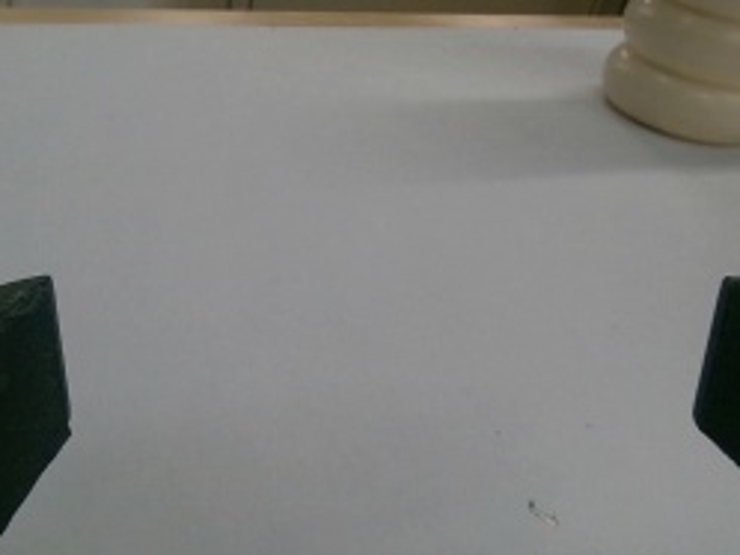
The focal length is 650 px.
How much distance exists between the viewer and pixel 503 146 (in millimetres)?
344

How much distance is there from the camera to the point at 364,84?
0.38 m

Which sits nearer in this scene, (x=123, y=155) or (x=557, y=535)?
(x=557, y=535)

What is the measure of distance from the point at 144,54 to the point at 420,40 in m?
0.19

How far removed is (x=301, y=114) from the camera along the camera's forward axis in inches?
13.24

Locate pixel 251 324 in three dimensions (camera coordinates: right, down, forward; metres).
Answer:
(-0.038, 0.015, 0.203)

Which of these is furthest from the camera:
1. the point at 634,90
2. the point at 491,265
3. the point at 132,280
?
the point at 634,90

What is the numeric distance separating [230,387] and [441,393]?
0.06 metres

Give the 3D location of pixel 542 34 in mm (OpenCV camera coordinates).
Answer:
(132, -189, 517)

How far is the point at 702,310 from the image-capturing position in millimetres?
256

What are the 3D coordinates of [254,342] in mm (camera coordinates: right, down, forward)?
(-36, 20, 197)

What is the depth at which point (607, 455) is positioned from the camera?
0.19 m

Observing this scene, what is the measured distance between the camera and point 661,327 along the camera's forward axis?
0.794 ft

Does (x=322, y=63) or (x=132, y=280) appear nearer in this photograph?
(x=132, y=280)

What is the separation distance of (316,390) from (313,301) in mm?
40

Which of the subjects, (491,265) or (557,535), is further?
(491,265)

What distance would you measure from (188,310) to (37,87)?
18.7 cm

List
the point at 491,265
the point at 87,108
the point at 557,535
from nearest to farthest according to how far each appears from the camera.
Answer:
1. the point at 557,535
2. the point at 491,265
3. the point at 87,108

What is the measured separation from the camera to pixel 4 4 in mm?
2414

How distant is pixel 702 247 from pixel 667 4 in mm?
154

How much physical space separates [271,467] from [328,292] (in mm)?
75

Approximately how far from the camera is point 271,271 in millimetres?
227

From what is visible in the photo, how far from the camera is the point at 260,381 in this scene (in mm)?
185
